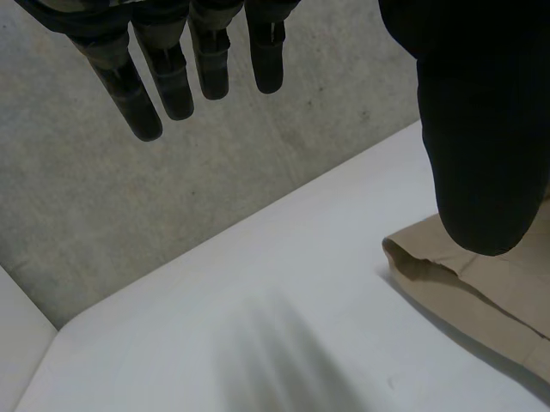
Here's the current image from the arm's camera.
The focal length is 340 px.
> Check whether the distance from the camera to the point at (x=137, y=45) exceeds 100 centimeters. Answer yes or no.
no
